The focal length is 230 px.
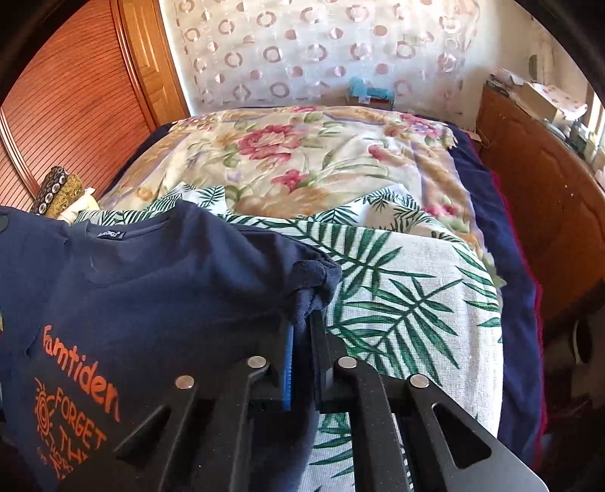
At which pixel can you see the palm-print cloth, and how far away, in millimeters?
(416, 302), 133 millimeters

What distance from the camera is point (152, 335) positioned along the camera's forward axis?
0.12 metres

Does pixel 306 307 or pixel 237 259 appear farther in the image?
pixel 237 259

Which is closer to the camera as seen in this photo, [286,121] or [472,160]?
[472,160]

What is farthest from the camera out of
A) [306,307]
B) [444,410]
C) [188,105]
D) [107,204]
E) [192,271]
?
[188,105]

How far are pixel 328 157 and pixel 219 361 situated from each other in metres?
0.69

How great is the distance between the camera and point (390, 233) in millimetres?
165

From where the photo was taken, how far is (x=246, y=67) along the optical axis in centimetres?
128.4

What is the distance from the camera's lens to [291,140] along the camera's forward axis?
77.1 cm

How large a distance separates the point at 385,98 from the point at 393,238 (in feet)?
4.99

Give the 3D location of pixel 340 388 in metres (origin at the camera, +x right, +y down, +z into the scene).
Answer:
(0.013, 0.043, 0.068)

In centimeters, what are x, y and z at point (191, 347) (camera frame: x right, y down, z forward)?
(-6.4, 5.2, 11.9)

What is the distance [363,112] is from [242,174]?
61.2 cm

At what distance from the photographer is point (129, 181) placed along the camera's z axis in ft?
2.27

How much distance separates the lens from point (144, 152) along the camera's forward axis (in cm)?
78.9

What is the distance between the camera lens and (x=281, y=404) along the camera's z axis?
0.06m

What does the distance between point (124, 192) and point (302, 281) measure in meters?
0.88

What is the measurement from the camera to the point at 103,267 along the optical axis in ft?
0.52
